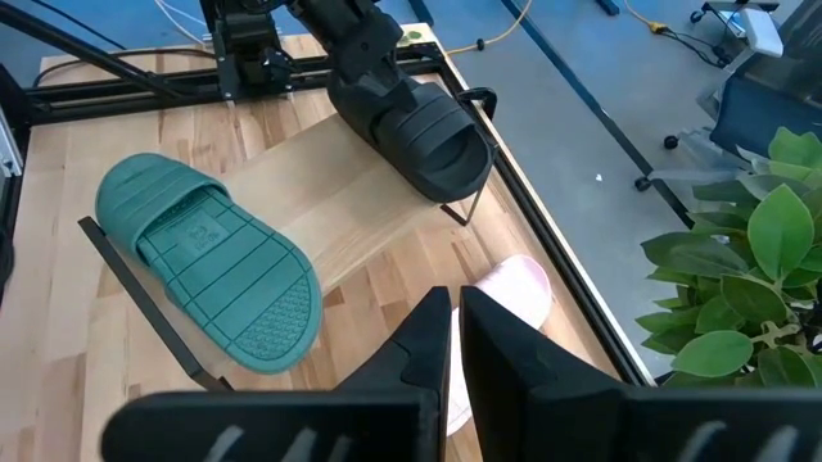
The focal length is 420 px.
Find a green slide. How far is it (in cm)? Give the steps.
Pixel: (235, 273)
Opposite edges: (172, 299), (251, 215)
Size in the image = √((251 − 172)² + (299 − 215)²) = 115 px
Physical size ≈ 9.5 cm
Depth = focal length × physical size ÷ size in the image = 420 × 9.5 ÷ 115 = 34.7 cm
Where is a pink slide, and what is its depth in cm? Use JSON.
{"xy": [515, 284], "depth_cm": 55.6}
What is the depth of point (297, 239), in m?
0.446
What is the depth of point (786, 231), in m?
0.186
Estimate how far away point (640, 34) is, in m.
2.915
